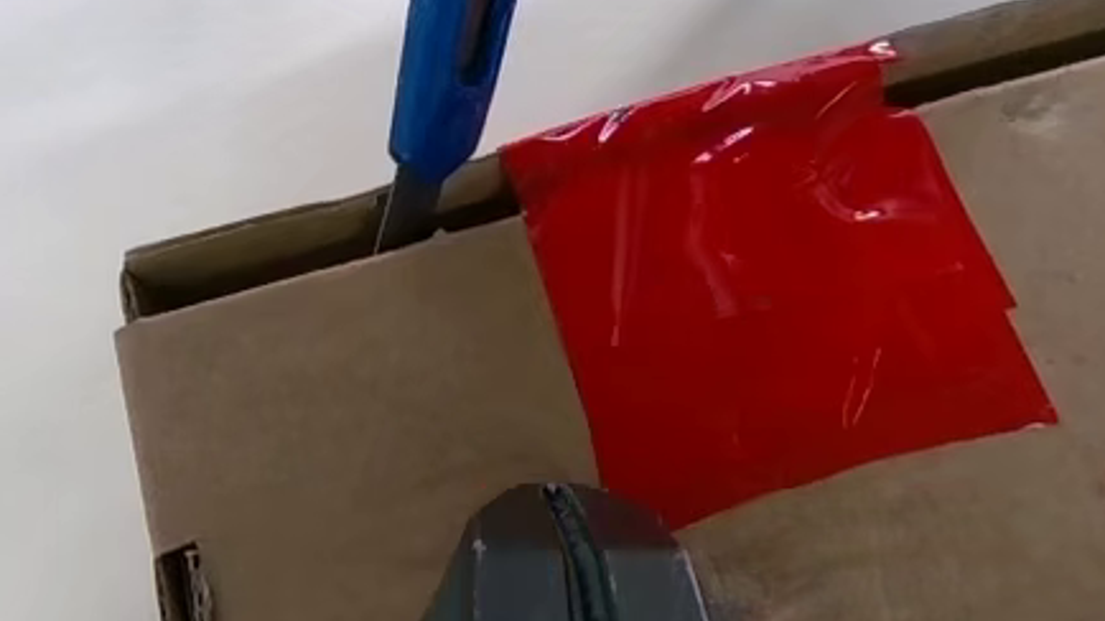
Input: If this photo were mirrored left to right, would the red tape end up on the left half?
Output: yes
Input: With the camera turning leftward, would whatever is at the centre of the current view leave the shot earlier or later than the red tape?
Output: later
